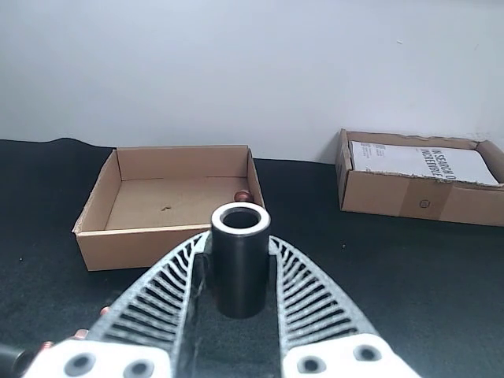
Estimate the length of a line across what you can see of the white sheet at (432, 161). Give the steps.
Real size ~ 15.1 cm
Endpoints: (351, 153), (488, 168)
Apparent size = sqrt((488 - 351)**2 + (168 - 153)**2) = 138 px
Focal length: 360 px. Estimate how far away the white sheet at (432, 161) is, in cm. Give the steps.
Distance from the camera = focal length * real size / apparent size = 360 * 15.1 / 138 = 39.4 cm
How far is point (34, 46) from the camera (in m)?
0.457
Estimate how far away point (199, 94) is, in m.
0.468
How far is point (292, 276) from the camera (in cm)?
11.0
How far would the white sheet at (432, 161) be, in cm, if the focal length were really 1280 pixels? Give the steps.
Distance from the camera = focal length * real size / apparent size = 1280 * 15.1 / 138 = 140.1 cm
